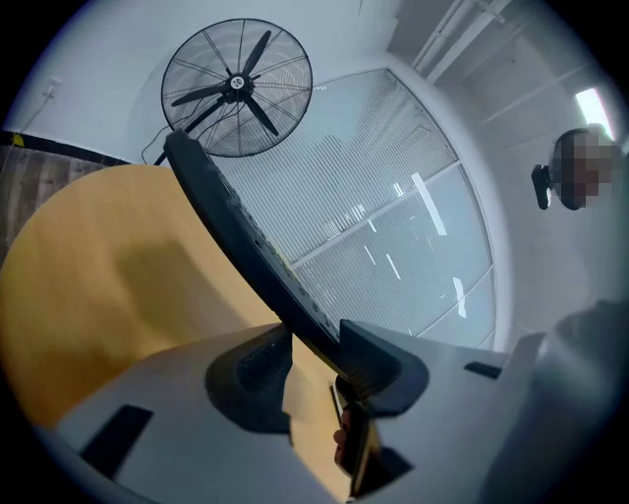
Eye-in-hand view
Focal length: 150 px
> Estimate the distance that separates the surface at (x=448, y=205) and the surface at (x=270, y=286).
Around 135.9cm, point to point.
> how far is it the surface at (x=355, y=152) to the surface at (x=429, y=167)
I'd say 58.2cm.
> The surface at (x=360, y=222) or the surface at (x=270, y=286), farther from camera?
That's the surface at (x=360, y=222).
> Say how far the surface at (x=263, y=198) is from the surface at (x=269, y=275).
Looks like 92.2cm.
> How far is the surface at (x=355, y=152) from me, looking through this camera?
Roughly 83.8cm from the viewpoint.
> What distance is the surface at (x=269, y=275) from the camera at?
I'd say 7.3cm.
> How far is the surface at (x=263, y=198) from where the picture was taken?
Roughly 87.3cm.
